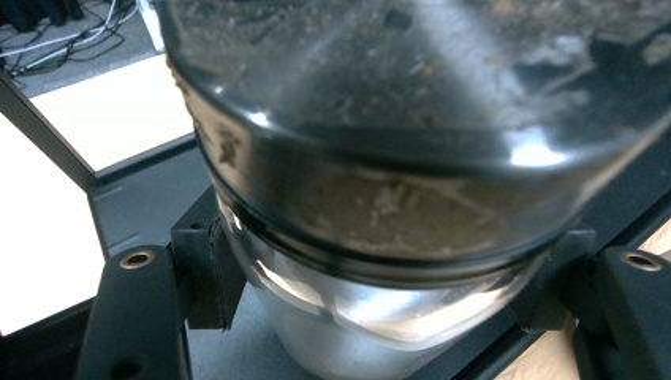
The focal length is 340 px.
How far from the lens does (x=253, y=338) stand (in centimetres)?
15.6

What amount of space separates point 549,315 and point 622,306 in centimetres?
2.5

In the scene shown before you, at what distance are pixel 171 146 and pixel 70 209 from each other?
0.068 meters

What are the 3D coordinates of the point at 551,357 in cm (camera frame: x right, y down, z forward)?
(8.5, 6.6, 13.4)

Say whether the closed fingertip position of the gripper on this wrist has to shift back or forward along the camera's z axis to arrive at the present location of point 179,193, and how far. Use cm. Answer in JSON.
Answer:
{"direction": "forward", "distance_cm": 9.5}

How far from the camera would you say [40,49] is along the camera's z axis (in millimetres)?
1602

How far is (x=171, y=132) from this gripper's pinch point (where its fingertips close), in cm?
18.3

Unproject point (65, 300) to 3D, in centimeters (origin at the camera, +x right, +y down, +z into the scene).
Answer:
(-13.2, 5.4, 16.7)

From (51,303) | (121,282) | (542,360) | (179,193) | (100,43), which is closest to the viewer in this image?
(121,282)

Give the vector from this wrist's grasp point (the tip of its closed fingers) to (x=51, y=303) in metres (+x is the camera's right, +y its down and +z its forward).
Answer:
(-0.148, 0.047, 0.052)

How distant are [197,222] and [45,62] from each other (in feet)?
6.689

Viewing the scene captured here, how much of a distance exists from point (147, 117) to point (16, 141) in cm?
8.7

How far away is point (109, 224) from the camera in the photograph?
0.645 ft

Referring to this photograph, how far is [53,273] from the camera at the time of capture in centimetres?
17.6

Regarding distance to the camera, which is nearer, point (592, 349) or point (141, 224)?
point (592, 349)

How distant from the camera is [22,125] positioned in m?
0.171

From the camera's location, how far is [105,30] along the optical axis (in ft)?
5.607

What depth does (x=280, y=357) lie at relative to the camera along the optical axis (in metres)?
0.153

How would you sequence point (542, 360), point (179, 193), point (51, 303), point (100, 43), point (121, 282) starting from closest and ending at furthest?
1. point (121, 282)
2. point (542, 360)
3. point (51, 303)
4. point (179, 193)
5. point (100, 43)

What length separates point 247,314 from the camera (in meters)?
0.161

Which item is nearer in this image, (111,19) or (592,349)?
(592,349)

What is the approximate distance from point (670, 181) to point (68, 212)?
0.347 m

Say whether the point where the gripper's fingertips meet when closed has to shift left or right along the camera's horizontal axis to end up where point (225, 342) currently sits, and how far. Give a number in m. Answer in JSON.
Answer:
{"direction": "left", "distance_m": 0.059}

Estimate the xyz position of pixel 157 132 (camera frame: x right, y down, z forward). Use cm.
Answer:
(-12.4, -4.1, 23.9)

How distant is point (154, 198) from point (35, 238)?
0.207 ft

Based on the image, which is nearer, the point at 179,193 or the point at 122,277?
the point at 122,277

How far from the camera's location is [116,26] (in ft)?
5.724
